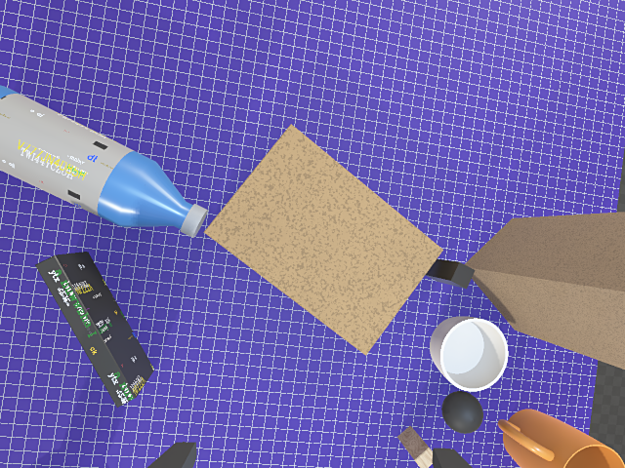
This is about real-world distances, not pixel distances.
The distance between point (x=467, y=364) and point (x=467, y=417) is 62 millimeters.
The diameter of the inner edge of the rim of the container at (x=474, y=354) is 71 millimeters.
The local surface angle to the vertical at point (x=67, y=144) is 69 deg.
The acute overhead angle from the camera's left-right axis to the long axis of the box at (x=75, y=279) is 62 deg.
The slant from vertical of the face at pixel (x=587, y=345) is 0 deg.
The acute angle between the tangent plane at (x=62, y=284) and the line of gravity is 90 deg.
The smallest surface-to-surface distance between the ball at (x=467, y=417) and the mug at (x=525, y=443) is 17 millimeters.
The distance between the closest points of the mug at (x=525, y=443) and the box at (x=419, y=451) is 76 millimeters.
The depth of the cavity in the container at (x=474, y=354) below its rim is 34 millimeters.
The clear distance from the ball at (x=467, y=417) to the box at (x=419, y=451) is 31 millimeters.
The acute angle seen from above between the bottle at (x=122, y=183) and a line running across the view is 26 deg.
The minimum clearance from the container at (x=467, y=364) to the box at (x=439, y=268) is 39 millimeters.
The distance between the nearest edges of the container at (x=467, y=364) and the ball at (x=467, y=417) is 8 millimeters.
